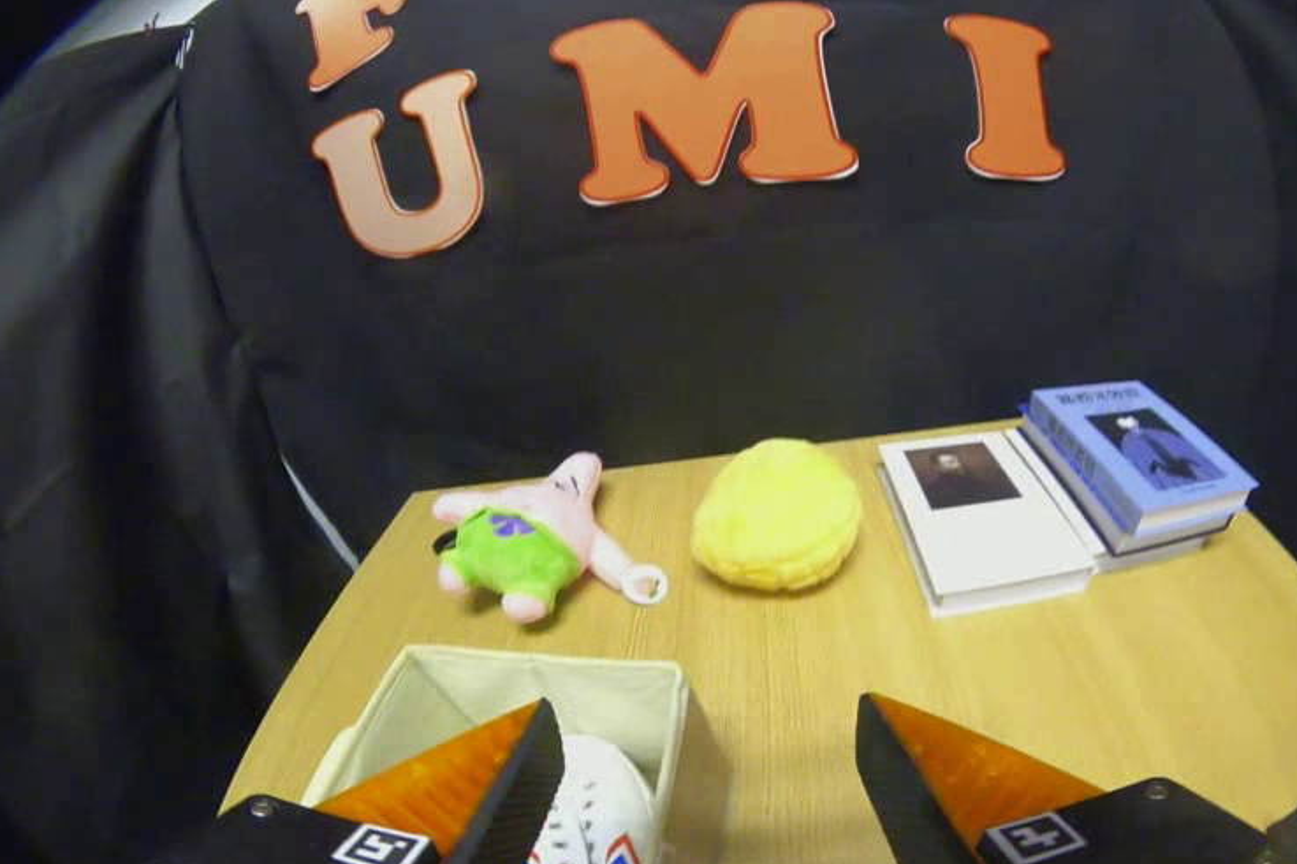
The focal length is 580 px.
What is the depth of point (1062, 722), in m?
0.34
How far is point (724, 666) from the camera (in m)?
0.46
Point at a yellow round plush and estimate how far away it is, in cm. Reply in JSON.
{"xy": [780, 516], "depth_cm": 48.6}
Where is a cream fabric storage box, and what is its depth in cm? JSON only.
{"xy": [618, 687], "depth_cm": 29.0}
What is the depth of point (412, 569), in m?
0.65
